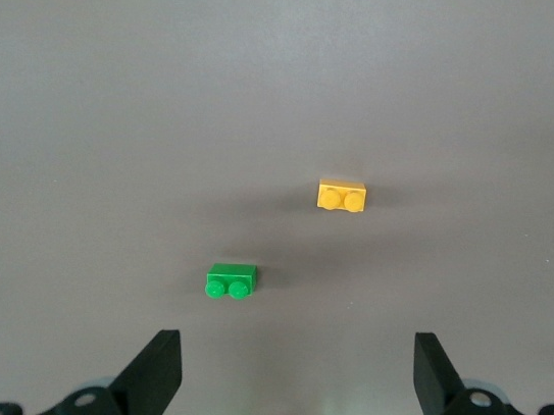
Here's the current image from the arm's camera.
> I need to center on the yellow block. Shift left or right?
Right.
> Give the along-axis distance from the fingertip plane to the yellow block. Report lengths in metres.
0.357 m.
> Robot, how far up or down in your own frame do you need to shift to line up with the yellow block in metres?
Up 0.024 m.
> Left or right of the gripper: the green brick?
Left.
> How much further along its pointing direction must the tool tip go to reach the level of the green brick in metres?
0.376 m.
